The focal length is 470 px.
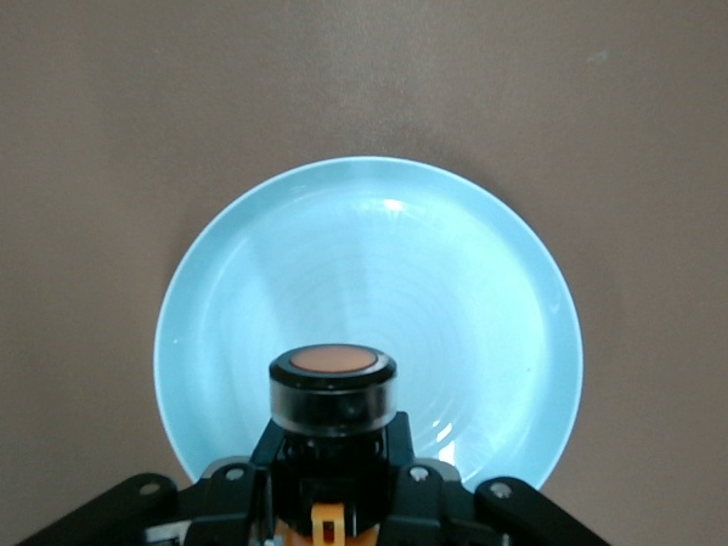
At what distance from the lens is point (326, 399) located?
0.379 feet

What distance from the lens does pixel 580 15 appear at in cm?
20.2

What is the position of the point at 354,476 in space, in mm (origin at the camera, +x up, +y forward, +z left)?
(-52, 120, 2)

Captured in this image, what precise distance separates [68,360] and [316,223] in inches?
5.36

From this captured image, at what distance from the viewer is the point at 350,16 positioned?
0.203 meters

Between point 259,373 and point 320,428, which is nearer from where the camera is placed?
point 320,428

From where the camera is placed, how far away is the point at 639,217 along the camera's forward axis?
213 mm

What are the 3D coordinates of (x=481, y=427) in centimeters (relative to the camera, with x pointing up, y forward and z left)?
(-7.3, 22.0, -5.6)

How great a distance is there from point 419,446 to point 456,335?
0.057 m

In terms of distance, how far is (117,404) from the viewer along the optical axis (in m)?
0.226

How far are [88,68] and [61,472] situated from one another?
0.628 feet

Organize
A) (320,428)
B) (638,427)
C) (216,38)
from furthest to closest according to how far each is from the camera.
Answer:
(638,427), (216,38), (320,428)

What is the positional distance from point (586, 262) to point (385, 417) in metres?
0.139

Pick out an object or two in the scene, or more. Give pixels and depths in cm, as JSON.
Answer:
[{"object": "orange switch", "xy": [333, 387], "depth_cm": 11.6}]

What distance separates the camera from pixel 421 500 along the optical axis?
4.12 inches

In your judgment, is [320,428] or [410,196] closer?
[320,428]

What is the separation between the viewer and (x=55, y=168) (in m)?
0.212

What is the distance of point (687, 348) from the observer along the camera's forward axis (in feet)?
0.722
